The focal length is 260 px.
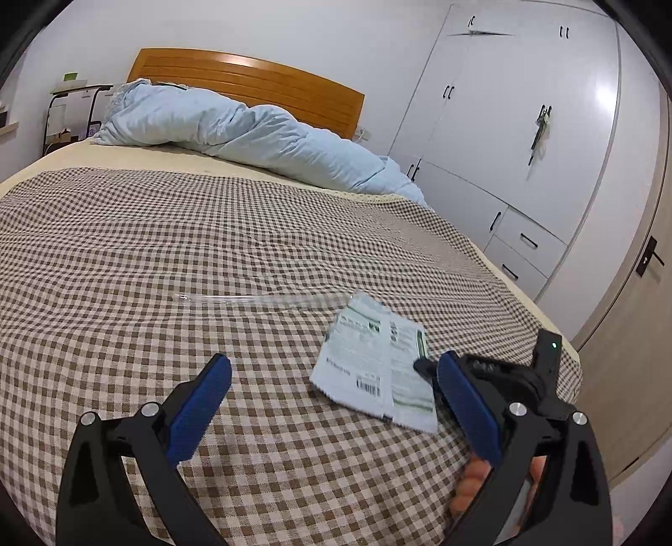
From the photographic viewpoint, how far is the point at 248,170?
2.426ft

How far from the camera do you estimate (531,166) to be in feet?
3.22

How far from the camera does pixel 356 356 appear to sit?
0.780 ft

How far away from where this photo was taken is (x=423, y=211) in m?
0.87

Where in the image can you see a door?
[630, 336]

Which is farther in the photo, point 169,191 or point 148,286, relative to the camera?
point 169,191

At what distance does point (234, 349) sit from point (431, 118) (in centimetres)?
214.0

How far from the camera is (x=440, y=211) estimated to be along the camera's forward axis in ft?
5.28

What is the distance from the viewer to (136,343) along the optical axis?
6.25 inches

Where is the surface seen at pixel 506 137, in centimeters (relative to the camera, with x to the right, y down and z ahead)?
(102.3, -86.5, 109.2)

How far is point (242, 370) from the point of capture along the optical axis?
0.19 metres

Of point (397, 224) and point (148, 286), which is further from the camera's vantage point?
point (397, 224)

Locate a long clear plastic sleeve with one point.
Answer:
(261,299)

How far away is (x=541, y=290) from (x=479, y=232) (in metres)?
0.52

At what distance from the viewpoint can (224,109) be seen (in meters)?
0.73

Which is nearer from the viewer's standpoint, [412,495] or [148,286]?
[412,495]

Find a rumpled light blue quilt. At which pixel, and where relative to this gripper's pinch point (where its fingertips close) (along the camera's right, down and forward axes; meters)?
(235, 126), offset (-0.332, -0.569, 0.585)

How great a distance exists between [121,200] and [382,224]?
636 mm

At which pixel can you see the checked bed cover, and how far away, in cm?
(168,235), 30.4 cm

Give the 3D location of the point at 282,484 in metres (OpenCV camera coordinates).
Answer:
(-0.031, 0.125, 0.122)

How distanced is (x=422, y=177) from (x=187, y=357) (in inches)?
77.22

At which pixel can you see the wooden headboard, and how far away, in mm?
[252, 80], 1279 mm

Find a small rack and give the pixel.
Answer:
(67,114)
